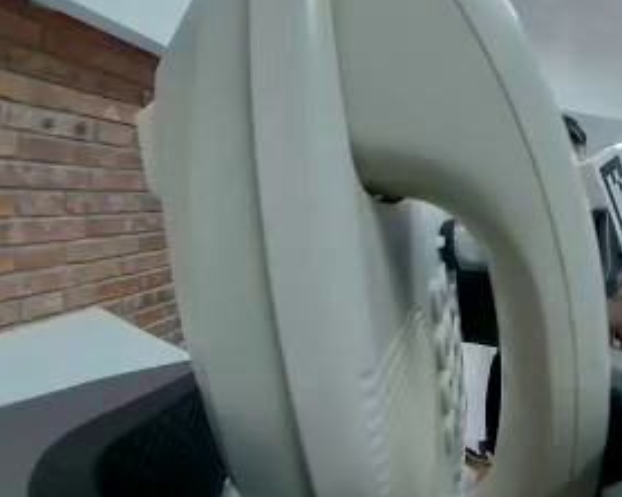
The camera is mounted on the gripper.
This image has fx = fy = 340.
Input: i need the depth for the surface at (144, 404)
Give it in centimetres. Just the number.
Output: 8.7
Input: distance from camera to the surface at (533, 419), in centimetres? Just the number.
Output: 6.4
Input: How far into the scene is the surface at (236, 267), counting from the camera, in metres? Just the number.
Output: 0.071
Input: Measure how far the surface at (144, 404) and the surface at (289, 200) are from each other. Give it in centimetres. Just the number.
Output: 6.9
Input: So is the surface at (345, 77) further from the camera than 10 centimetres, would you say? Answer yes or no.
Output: No
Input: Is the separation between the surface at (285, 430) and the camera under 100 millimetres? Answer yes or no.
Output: Yes
